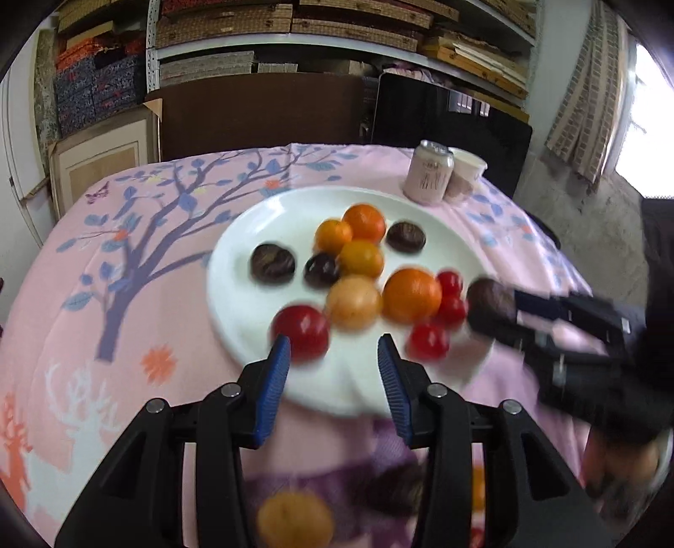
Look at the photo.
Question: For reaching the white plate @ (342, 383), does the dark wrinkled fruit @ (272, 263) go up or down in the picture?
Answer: Down

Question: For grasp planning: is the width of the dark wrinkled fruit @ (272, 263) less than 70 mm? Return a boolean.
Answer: True

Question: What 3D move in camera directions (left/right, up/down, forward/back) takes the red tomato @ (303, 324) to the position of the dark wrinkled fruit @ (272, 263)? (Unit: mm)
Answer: Left 31 mm / up 40 mm / forward 54 mm

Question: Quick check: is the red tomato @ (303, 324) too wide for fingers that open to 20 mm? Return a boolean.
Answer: True

